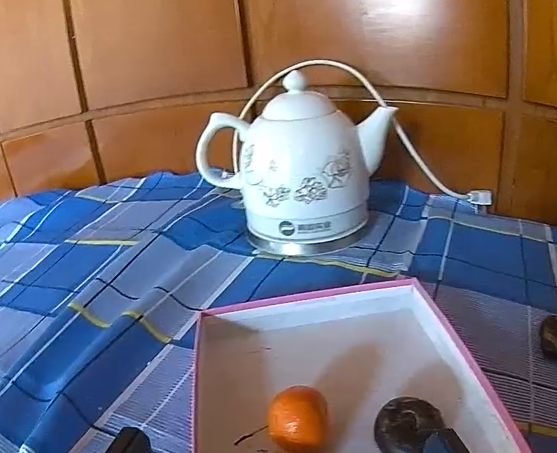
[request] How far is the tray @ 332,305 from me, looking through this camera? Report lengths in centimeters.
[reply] It's roughly 35.1 centimeters from the lens.
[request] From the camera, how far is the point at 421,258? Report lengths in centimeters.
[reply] Approximately 43.8 centimeters.
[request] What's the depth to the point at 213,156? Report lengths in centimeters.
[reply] Roughly 74.3 centimeters from the viewpoint.
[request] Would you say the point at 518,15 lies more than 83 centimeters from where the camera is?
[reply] no
